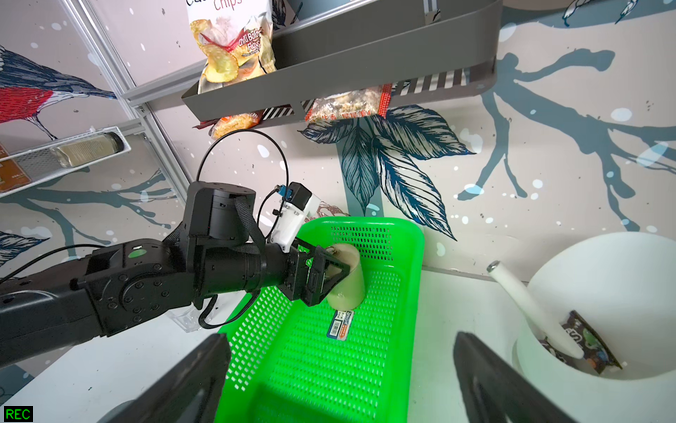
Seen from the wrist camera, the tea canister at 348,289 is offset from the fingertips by 1.3cm right.
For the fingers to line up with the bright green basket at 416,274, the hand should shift 11.0cm right.
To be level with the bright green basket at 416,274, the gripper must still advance 20.7cm.
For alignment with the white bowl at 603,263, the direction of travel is right.
